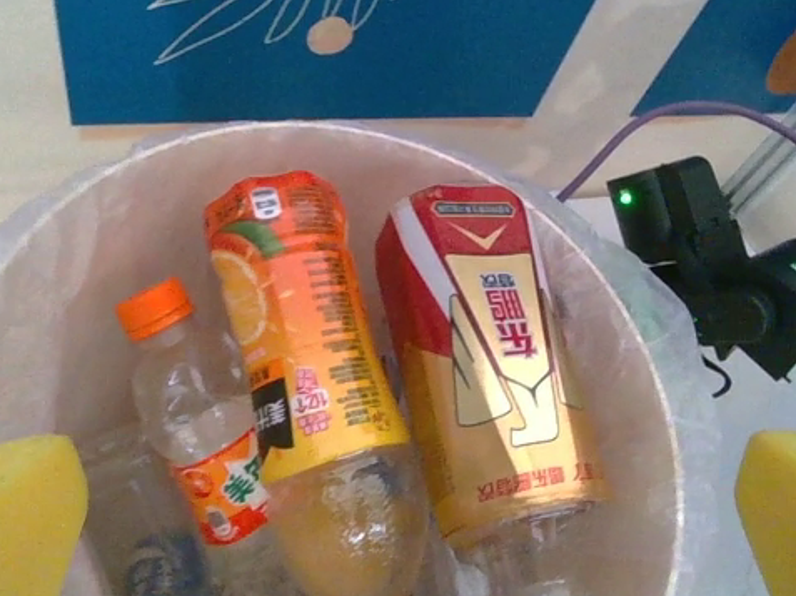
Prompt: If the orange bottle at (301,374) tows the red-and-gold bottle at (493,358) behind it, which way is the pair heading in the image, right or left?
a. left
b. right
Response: a

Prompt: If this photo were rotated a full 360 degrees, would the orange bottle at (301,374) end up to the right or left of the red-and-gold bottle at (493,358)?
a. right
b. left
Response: b

